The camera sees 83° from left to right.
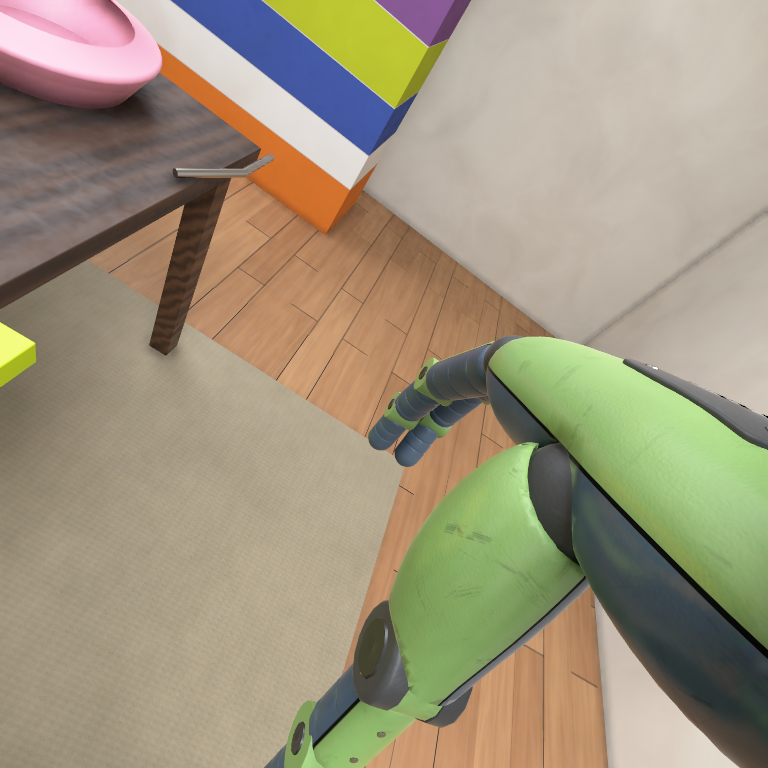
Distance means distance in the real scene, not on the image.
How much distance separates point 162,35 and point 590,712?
3118 millimetres

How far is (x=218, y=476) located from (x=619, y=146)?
247.0 cm

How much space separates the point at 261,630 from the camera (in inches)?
43.40

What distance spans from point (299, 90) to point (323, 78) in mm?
122

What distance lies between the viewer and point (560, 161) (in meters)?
2.355

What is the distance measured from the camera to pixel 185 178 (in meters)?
0.775

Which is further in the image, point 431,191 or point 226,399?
point 431,191

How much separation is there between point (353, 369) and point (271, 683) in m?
1.103

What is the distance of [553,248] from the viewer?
266.0 cm

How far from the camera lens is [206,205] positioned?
3.255ft

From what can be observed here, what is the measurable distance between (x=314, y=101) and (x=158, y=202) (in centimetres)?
146.4

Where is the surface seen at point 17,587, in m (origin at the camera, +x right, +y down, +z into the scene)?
(-0.771, 0.428, 0.911)

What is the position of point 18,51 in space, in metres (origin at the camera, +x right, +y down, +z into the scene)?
(-0.515, -0.468, 0.610)

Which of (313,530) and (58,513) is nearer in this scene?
(58,513)

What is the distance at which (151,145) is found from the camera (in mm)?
776

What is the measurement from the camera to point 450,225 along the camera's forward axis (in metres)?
2.740

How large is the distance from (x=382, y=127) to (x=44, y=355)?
1523mm

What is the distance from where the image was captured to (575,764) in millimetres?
1359

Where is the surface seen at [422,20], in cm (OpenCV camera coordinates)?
(14.1, -132.8, 158.2)

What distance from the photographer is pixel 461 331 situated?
7.967ft

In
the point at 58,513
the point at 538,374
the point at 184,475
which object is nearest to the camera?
the point at 538,374

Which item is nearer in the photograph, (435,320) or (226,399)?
(226,399)

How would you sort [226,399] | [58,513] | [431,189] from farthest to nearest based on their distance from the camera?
[431,189] > [226,399] > [58,513]
